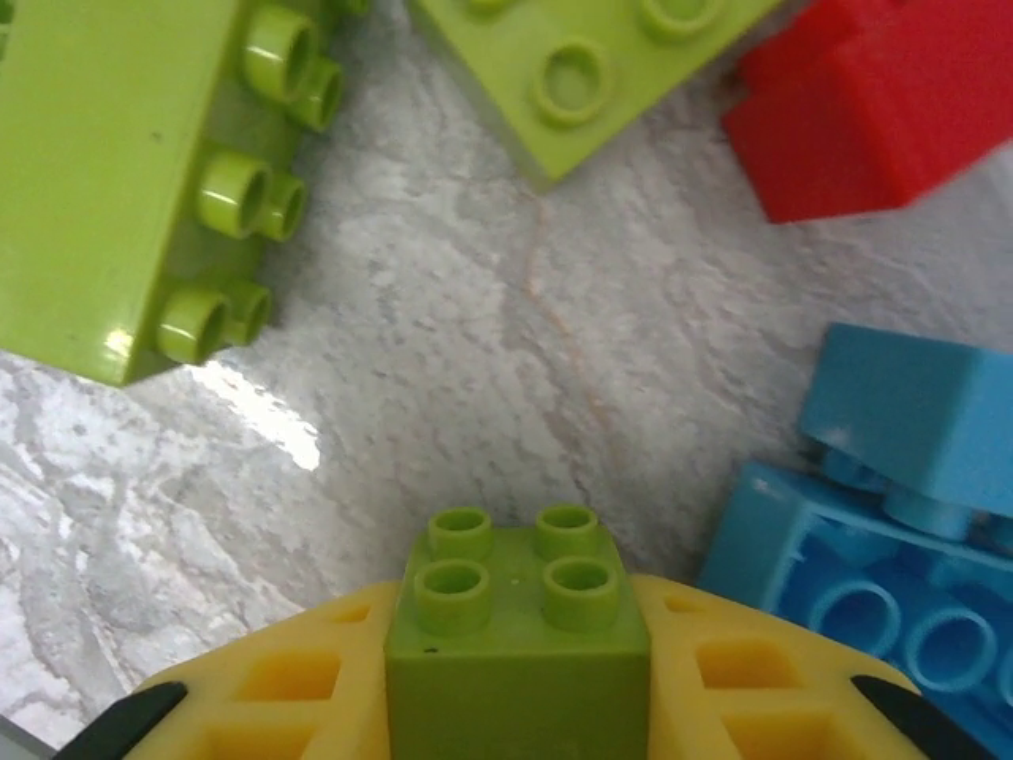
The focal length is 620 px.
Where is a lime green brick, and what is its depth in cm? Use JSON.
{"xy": [518, 648], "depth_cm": 6.9}
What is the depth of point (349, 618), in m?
0.080
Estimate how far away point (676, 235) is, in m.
0.098
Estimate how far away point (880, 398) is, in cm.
8.6
